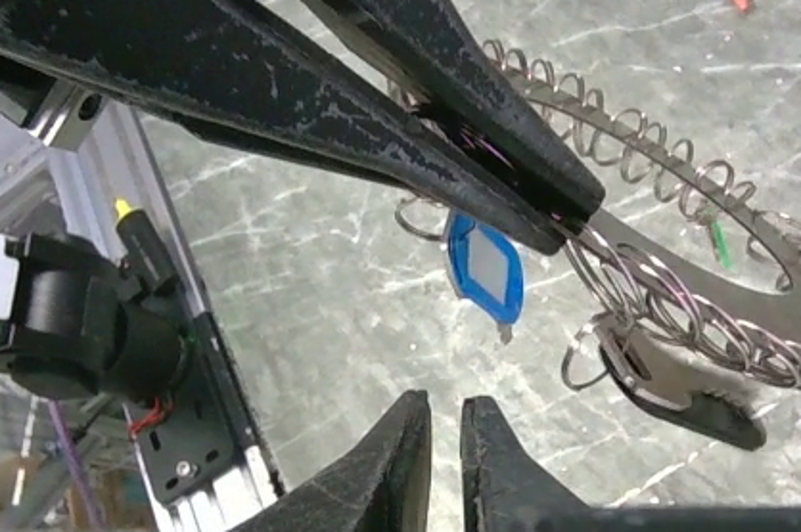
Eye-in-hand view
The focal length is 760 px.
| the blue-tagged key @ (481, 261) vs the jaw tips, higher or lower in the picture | higher |
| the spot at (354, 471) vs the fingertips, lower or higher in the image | lower |
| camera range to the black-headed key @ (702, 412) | 0.15 metres |
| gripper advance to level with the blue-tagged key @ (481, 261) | 0.04 metres |
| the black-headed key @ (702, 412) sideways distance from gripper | 0.05 metres to the right |
